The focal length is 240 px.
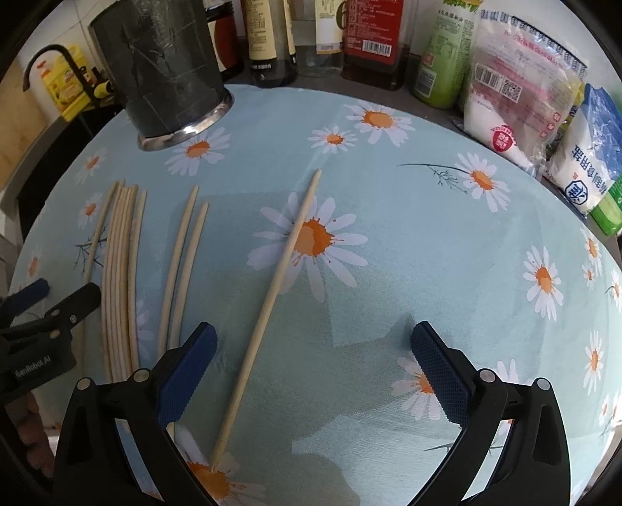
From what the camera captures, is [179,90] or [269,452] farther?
[179,90]

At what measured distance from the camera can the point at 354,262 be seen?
5.08 inches

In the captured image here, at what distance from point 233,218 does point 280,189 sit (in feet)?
0.119

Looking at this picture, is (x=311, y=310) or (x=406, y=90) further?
(x=406, y=90)

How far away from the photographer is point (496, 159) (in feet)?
0.548

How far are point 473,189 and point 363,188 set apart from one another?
0.094 meters

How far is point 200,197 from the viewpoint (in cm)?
15.1

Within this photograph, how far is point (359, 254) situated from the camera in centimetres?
13.1

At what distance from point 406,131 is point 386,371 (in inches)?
7.40

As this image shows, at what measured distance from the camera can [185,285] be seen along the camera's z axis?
12.5 centimetres

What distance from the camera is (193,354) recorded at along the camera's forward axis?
3.33 inches

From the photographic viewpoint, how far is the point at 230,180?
15.7 centimetres

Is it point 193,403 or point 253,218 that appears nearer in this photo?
point 193,403

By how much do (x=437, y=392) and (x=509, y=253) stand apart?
0.121 meters

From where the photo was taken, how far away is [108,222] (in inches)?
5.86

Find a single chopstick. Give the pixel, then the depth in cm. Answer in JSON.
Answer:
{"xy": [271, 299], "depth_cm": 12.2}

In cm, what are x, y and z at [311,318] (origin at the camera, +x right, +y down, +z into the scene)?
(0.1, 3.0, 11.7)

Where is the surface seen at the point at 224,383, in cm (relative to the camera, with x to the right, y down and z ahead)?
(-4.3, 6.3, 10.4)
